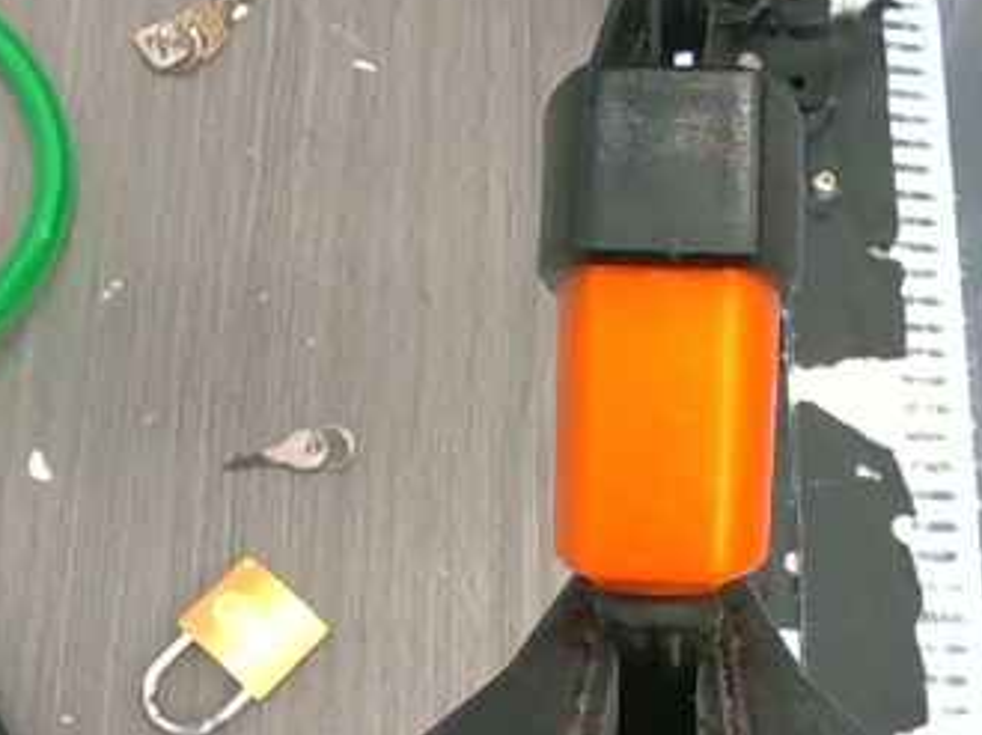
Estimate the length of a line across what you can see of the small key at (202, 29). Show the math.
True size ≈ 4.4 cm
Endpoints: (147, 60), (252, 3)
Size in pixels = √((252 - 147)² + (60 - 3)²) = 119 px
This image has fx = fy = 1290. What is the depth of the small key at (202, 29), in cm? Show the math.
Distance = focal length × true size / size in pixels = 1290 × 4.4 / 119 = 47.7 cm
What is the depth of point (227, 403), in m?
0.438
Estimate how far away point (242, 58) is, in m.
0.475
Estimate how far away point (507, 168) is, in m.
0.480
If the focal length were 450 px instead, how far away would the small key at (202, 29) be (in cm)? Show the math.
Distance = focal length × true size / size in pixels = 450 × 4.4 / 119 = 16.6 cm
